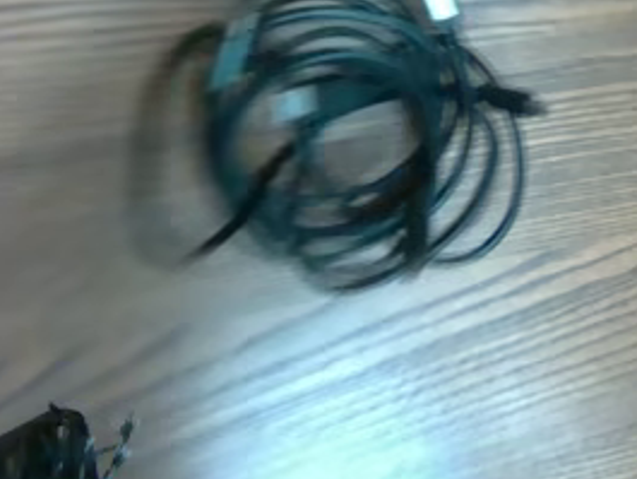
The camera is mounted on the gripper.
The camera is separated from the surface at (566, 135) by 360 millimetres.
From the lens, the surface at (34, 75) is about 343 millimetres away.
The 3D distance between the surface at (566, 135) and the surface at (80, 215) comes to 221 millimetres.
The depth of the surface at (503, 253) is 378 millimetres.
